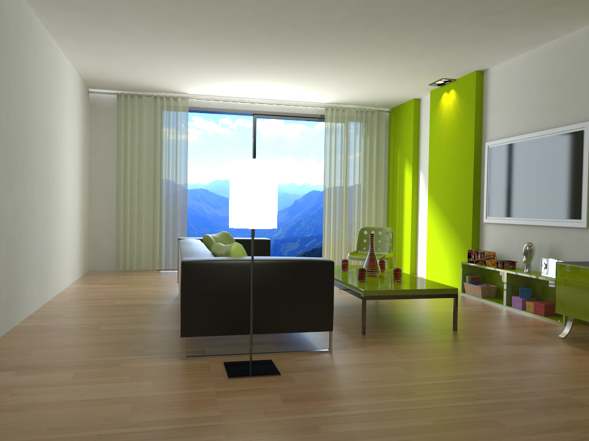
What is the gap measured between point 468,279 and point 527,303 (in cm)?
100

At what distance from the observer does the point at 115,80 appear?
6811 mm

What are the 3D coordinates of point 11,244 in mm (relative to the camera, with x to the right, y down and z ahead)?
(-2160, 182, 3890)

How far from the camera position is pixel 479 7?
164 inches

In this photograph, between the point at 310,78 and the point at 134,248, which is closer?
the point at 310,78

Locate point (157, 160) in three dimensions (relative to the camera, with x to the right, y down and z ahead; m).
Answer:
(-2.00, -0.88, 7.48)

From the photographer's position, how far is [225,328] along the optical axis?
3259mm

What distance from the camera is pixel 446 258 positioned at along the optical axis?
6.62 m

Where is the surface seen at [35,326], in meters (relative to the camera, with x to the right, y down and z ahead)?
(-2.04, 0.84, 4.02)

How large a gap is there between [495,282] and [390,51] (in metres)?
2.79

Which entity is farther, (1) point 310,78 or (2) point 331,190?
(2) point 331,190

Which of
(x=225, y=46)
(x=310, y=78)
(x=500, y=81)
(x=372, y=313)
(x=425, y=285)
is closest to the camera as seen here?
(x=425, y=285)

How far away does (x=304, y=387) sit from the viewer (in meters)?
2.75

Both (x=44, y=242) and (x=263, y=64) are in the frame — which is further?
(x=263, y=64)

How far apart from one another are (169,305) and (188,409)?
262 cm

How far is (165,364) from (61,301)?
2488mm

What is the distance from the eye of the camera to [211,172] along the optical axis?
45.7ft

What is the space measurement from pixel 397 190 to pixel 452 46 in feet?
10.5

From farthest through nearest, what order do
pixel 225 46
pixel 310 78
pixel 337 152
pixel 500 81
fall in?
pixel 337 152 > pixel 310 78 > pixel 500 81 > pixel 225 46

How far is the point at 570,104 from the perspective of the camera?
4.71 meters

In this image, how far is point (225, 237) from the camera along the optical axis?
5427 mm

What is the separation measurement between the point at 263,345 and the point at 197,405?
1136 millimetres

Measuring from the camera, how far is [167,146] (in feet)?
24.8
